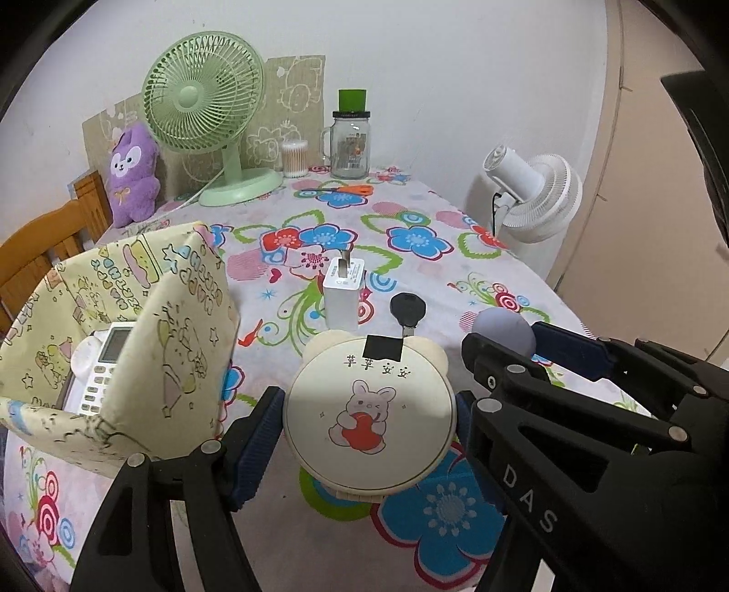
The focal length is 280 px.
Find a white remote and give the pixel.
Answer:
[103,368]

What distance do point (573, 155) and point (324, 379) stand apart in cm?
122.6

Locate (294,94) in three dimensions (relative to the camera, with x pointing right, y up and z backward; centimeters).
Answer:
(-15.8, 49.1, -45.2)

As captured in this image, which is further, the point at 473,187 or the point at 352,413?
the point at 473,187

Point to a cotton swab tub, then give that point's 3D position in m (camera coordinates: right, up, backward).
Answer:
(295, 156), at (-0.147, 0.331, -0.492)

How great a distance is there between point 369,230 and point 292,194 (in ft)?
0.64

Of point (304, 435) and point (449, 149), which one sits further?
point (449, 149)

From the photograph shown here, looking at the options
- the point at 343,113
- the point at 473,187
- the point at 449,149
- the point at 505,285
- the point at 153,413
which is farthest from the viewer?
the point at 473,187

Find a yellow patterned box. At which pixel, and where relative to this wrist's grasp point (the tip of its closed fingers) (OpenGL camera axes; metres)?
[136, 346], offset (-0.094, 0.023, 0.045)

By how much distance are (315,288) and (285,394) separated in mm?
159

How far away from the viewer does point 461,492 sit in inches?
5.40

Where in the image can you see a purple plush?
(132,177)

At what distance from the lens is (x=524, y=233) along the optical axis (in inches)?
25.01

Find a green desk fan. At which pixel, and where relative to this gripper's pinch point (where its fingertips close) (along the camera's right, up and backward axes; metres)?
[205,104], offset (-0.234, 0.344, -0.134)

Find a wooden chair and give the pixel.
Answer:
(41, 246)

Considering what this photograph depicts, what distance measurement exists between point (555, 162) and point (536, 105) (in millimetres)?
262

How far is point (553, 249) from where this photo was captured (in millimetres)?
1063

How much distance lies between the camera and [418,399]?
0.376 ft

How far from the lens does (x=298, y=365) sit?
201mm

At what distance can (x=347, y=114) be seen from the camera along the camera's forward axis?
0.41 m

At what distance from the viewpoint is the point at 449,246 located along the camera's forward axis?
1.082 ft

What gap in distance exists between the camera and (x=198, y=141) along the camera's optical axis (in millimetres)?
317

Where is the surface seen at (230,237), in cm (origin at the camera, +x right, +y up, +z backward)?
(-18.4, 10.9, -33.5)
